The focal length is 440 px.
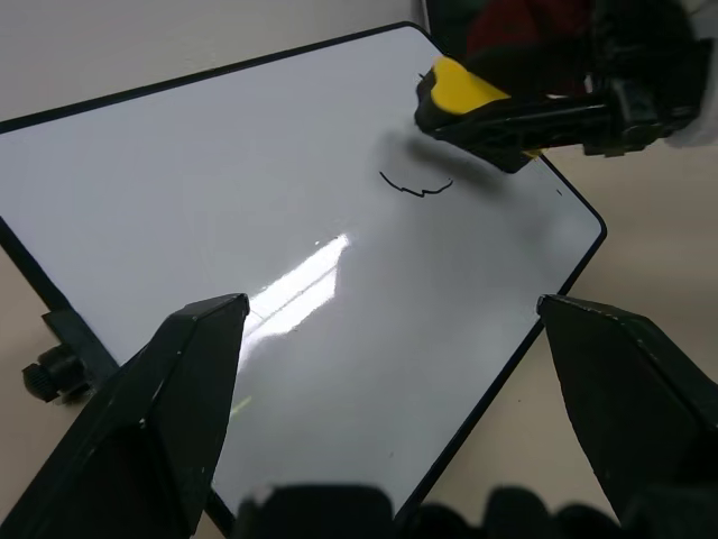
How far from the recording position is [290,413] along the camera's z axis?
0.505 feet

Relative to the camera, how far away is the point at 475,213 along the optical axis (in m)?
0.244

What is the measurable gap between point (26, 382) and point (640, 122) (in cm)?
23.8

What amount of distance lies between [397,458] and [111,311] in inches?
4.41

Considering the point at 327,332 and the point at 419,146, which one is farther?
the point at 419,146

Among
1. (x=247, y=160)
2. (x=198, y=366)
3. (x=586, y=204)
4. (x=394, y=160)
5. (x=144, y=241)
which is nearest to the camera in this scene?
(x=198, y=366)

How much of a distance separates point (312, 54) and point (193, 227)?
13.6cm

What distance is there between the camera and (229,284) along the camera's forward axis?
16.6cm

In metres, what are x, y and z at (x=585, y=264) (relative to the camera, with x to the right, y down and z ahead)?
(0.136, -0.005, 0.265)

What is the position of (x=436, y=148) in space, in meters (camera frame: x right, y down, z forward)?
(0.045, -0.071, 0.256)

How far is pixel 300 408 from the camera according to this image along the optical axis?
0.513 ft

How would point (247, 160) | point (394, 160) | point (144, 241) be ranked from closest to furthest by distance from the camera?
point (144, 241) → point (247, 160) → point (394, 160)

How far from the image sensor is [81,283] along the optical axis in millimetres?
145

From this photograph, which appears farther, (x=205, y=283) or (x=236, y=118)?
(x=236, y=118)

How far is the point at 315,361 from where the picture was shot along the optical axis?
0.167 metres

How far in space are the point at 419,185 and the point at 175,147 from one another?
0.120m

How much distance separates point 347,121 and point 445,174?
0.062 meters

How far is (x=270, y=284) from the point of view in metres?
0.173

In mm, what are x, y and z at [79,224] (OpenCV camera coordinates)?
(-97, -17, 153)

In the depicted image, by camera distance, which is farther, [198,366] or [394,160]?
[394,160]

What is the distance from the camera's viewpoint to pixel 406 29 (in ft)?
0.992

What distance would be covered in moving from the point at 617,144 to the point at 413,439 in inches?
6.08

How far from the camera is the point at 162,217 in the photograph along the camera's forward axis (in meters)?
0.167
